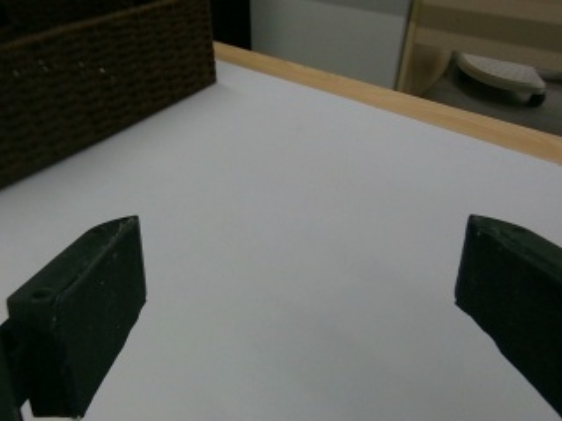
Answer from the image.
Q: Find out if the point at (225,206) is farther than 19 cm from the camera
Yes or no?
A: Yes
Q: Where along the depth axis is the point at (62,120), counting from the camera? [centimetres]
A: 38.3 cm
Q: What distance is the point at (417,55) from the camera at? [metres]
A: 1.526 m
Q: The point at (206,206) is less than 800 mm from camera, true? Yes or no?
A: Yes
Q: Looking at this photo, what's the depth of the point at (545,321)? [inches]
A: 2.9 in
